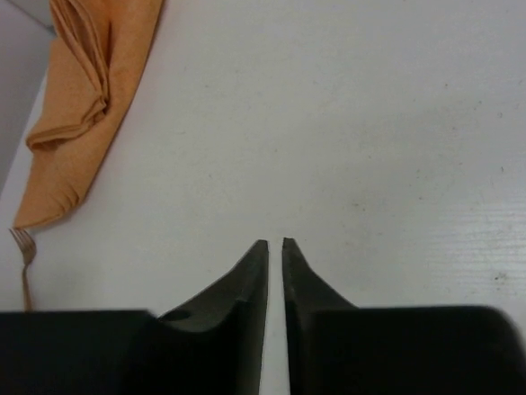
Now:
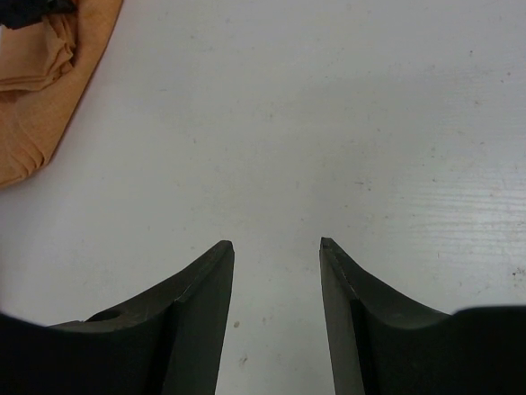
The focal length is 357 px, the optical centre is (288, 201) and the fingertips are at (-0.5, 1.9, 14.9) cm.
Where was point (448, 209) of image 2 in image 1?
[434, 223]
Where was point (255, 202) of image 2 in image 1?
[264, 227]
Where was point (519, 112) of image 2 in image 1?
[491, 134]
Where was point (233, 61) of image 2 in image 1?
[242, 105]
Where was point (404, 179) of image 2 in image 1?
[394, 199]
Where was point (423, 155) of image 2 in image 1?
[409, 176]
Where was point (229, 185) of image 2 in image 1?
[241, 213]
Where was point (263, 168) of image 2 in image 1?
[270, 196]
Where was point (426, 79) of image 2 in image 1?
[410, 111]
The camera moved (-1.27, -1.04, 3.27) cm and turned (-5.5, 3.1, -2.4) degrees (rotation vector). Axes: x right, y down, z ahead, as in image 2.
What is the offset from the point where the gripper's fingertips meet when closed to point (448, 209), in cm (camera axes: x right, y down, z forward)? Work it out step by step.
Match in image 1: (434, 223)
Lens distortion: small
With the camera's turn undone = (434, 223) rotated by (5.5, -3.1, 2.4) degrees = (411, 194)
Shift in x = 411 - 448 = -37 px
Pixels from centre = 411 - 288 = 123 px
Depth = (focal length * move right - pixels from centre * move ahead) / shift = (357 * (-1.27) - 123 * 3.27) / (-37) = (-453.39 - 402.21) / (-37) = -855.6 / (-37) = 23.1 cm
Right of the camera = (x - centre x) * depth / focal length = (448 - 288) * 23.1 / 357 = 10.4 cm
Down from the camera = (y - centre y) * depth / focal length = (209 - 201) * 23.1 / 357 = 0.5 cm
From the fingertips = (right, down, depth) - fingertips = (10.4, 0.5, 23.1) - (-0.5, 1.9, 14.9) = (10.9, -1.4, 8.2) cm
If I closed now, would that point be between the fingertips? no
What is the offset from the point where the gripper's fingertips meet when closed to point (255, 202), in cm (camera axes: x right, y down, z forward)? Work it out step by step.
Match in image 1: (264, 227)
Lens distortion: small
With the camera's turn undone = (264, 227) rotated by (5.5, -3.1, 2.4) degrees = (244, 191)
Shift in x = 244 - 255 = -11 px
Pixels from centre = 244 - 288 = -44 px
Depth = (focal length * move right - pixels from centre * move ahead) / shift = (357 * (-1.27) - (-44) * 3.27) / (-11) = (-453.39 - (-143.88)) / (-11) = -309.51 / (-11) = 28.1 cm
Right of the camera = (x - centre x) * depth / focal length = (255 - 288) * 28.1 / 357 = -2.6 cm
Down from the camera = (y - centre y) * depth / focal length = (202 - 201) * 28.1 / 357 = 0.1 cm
From the fingertips = (right, down, depth) - fingertips = (-2.6, 0.1, 28.1) - (-0.5, 1.9, 14.9) = (-2.1, -1.8, 13.2) cm
If I closed now, would that point be between the fingertips? no
